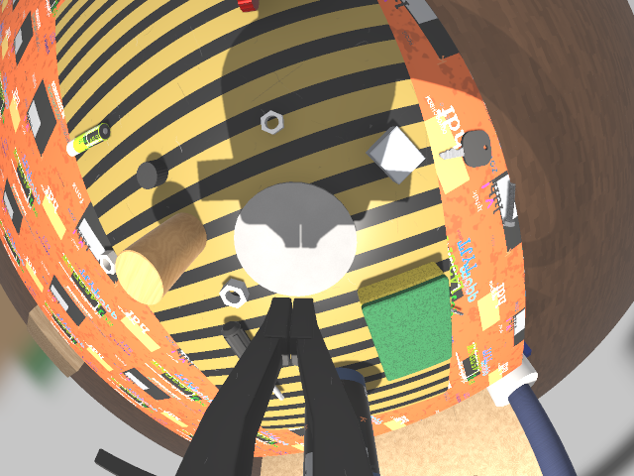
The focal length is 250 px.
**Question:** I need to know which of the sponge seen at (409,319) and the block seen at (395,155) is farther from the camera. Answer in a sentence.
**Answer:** As for the sponge seen at (409,319) and the block seen at (395,155), the farther away is the sponge.

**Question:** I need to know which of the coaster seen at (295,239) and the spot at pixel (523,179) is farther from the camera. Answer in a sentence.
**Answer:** As for the coaster seen at (295,239) and the spot at pixel (523,179), the farther away is the spot at pixel (523,179).

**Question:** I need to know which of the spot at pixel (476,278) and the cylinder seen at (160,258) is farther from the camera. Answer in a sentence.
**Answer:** As for the spot at pixel (476,278) and the cylinder seen at (160,258), the farther away is the spot at pixel (476,278).

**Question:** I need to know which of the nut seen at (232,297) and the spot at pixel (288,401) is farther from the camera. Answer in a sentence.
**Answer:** As for the nut seen at (232,297) and the spot at pixel (288,401), the farther away is the spot at pixel (288,401).

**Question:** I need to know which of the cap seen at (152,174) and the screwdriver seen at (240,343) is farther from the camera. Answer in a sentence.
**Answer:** As for the cap seen at (152,174) and the screwdriver seen at (240,343), the farther away is the screwdriver.

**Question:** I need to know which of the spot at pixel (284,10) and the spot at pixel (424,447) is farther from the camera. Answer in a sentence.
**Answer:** As for the spot at pixel (284,10) and the spot at pixel (424,447), the farther away is the spot at pixel (424,447).

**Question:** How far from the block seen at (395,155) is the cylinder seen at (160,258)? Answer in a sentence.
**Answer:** A string stretched from the cylinder seen at (160,258) to the block seen at (395,155) would measure 14.3 cm.

